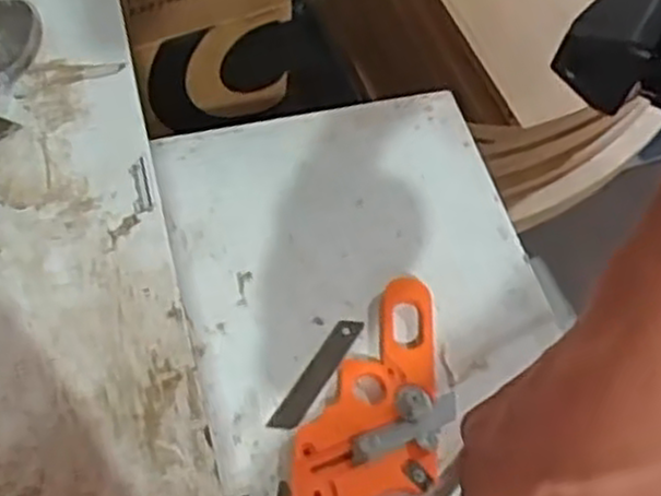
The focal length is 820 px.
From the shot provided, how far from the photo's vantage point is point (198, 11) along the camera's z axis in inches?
28.60

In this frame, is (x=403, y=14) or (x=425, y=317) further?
(x=403, y=14)

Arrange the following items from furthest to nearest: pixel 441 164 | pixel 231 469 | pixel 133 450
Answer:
pixel 441 164 → pixel 231 469 → pixel 133 450

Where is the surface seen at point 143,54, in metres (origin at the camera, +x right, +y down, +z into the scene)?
(-0.173, -0.180, 0.737)

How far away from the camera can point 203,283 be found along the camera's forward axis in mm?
601

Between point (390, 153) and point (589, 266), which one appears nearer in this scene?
point (390, 153)

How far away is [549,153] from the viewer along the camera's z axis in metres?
0.902

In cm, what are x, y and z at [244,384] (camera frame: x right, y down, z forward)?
(-6.1, 9.5, 57.1)

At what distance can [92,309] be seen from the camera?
324 millimetres

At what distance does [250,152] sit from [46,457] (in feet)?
1.301

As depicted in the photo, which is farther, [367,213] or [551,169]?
[551,169]

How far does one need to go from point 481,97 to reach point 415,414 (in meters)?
0.710

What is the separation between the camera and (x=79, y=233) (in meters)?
0.338

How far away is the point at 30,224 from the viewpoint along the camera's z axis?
1.107ft

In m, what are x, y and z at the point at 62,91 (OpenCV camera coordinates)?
(-0.126, -0.074, 0.370)

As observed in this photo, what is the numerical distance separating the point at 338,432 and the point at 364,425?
0.019m

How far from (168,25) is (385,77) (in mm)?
458

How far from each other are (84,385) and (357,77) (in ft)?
2.843

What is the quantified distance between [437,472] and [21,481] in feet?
1.071

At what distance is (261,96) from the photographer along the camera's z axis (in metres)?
0.882

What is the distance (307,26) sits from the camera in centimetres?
121.6

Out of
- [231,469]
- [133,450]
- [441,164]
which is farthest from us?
[441,164]

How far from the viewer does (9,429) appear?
296 mm
